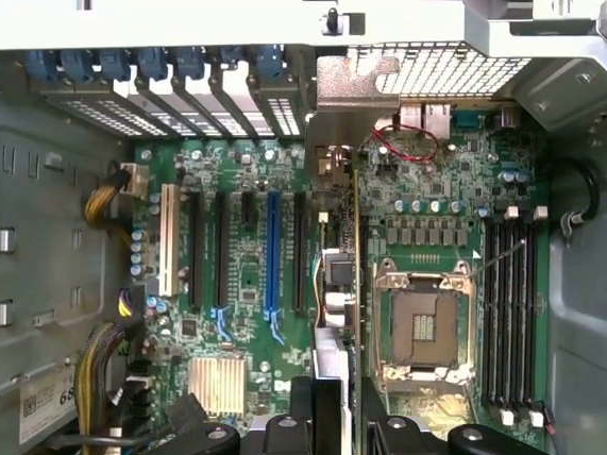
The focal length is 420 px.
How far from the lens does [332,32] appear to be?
0.176m

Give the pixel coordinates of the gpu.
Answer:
(334, 292)

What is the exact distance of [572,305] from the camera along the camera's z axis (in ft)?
0.935

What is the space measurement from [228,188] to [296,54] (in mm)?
140

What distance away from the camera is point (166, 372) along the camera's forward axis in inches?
13.00

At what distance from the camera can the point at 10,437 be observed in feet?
0.726

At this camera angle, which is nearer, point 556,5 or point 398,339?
point 556,5

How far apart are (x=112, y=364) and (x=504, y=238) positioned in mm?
304

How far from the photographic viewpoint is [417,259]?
12.53 inches

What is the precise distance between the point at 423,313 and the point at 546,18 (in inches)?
8.05

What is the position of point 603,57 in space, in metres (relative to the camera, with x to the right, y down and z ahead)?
(0.130, -0.073, 0.181)

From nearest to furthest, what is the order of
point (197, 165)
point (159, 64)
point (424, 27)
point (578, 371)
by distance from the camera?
point (424, 27) < point (159, 64) < point (578, 371) < point (197, 165)

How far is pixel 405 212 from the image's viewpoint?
0.320m

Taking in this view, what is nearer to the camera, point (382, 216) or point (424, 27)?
point (424, 27)

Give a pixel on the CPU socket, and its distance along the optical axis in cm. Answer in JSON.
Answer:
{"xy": [423, 325], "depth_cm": 31.6}

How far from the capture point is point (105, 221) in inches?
11.63

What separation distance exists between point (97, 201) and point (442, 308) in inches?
10.02

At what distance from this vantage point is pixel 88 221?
0.276 m

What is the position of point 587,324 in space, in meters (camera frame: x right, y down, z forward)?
(0.181, 0.062, 0.265)
